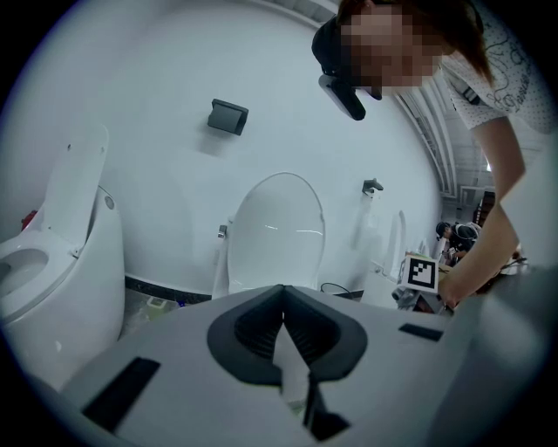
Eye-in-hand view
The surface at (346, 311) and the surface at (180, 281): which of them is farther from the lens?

surface at (180, 281)

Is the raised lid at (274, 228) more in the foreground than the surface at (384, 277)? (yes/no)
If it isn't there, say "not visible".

yes

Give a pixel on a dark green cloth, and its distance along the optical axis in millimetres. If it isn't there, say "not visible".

not visible

